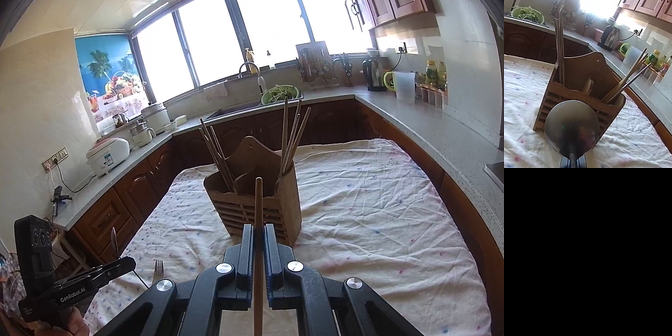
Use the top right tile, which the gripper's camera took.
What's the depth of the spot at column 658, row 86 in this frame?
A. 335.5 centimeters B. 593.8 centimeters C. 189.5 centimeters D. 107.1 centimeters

D. 107.1 centimeters

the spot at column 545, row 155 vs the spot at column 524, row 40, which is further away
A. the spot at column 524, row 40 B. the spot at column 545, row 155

A. the spot at column 524, row 40

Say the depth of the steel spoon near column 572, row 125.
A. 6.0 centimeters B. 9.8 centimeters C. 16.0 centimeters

B. 9.8 centimeters

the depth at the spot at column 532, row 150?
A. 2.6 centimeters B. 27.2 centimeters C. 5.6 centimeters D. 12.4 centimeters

B. 27.2 centimeters

